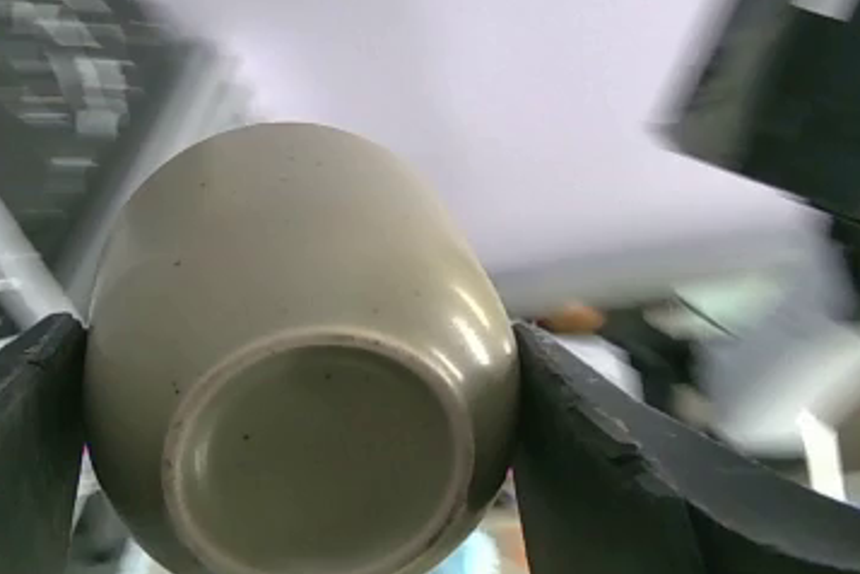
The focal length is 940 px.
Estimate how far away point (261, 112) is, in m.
0.801
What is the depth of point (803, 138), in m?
0.255
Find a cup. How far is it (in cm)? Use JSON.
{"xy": [299, 391], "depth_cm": 11.4}
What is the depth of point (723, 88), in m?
0.259
